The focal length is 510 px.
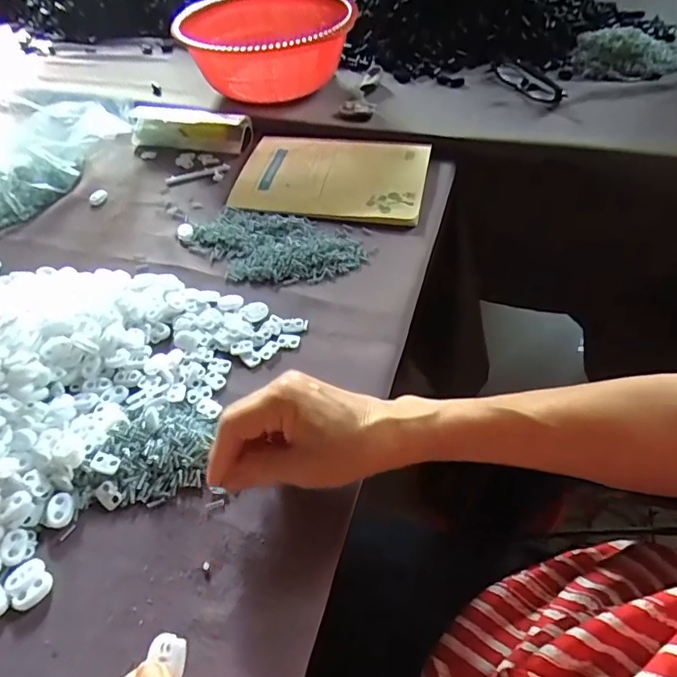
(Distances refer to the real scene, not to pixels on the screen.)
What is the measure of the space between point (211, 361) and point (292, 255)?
135mm

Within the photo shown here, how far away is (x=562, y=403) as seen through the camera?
1.065ft

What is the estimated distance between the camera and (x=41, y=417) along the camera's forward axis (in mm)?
366

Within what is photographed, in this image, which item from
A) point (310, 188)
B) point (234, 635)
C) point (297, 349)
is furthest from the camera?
point (310, 188)

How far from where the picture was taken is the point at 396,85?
71.3cm

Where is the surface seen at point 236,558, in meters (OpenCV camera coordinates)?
(-0.062, 0.134, 0.311)

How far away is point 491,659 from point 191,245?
17.32 inches

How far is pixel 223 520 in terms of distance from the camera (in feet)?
1.07

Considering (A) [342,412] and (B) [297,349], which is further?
(B) [297,349]

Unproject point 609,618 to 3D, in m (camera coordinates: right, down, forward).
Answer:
(0.140, 0.144, 0.264)

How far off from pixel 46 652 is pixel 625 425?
35.8 centimetres

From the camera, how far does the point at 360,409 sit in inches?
11.90

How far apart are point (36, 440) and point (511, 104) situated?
25.60 inches

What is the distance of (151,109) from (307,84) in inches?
8.06

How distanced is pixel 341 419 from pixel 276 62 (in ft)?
1.63

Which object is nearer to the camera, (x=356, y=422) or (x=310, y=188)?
(x=356, y=422)

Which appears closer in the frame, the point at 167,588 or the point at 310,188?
the point at 167,588

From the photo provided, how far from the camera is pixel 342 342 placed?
42.8 centimetres

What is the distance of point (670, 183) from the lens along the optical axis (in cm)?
55.0

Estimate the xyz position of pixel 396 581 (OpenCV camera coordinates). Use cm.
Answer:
(5.2, 21.7, 45.7)

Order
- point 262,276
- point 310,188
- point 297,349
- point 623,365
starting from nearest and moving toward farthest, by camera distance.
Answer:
1. point 297,349
2. point 262,276
3. point 310,188
4. point 623,365

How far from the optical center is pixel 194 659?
0.28 m

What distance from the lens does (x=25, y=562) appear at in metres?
0.31
